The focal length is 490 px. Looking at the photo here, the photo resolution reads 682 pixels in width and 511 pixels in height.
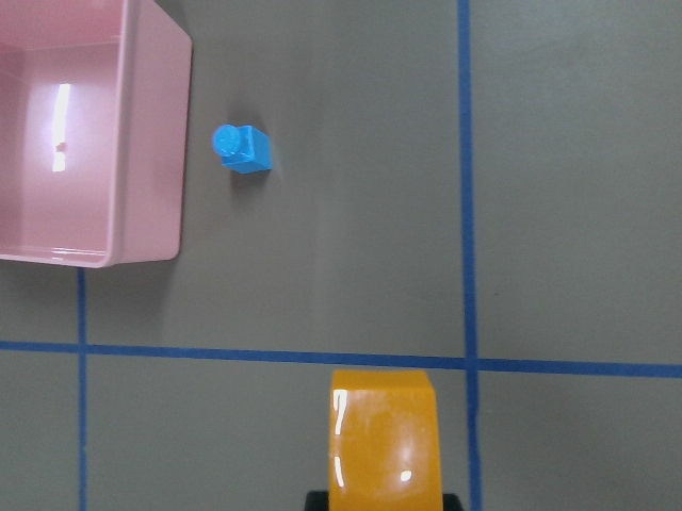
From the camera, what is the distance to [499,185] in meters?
0.40

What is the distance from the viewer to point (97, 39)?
19.67 inches

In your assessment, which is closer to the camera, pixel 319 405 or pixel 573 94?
pixel 573 94

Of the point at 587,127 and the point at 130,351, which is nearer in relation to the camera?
the point at 587,127

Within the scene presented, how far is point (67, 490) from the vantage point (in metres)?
0.52

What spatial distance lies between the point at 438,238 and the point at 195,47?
308 millimetres

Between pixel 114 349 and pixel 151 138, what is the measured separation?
0.23 meters

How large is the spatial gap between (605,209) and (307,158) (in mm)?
253

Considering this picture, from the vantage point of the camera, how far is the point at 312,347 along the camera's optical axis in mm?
447

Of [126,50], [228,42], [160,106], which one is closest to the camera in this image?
[126,50]

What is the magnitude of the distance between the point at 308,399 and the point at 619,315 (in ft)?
0.87

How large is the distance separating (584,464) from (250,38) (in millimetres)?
470

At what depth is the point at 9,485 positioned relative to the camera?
547mm

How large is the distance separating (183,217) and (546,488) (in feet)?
1.32

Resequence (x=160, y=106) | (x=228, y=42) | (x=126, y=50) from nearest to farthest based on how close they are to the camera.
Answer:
(x=126, y=50) → (x=160, y=106) → (x=228, y=42)

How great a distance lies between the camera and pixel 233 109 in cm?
47.7

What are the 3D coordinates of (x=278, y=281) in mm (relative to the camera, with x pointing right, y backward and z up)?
(-59, -458, -26)

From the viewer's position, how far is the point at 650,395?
0.37m

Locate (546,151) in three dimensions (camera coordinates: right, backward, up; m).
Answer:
(0.163, -0.394, 0.082)

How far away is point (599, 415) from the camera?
37.8cm

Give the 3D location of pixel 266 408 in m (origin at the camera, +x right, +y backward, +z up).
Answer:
(-0.070, -0.458, -0.144)

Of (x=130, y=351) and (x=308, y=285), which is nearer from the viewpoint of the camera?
(x=308, y=285)

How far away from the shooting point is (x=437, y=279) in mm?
416
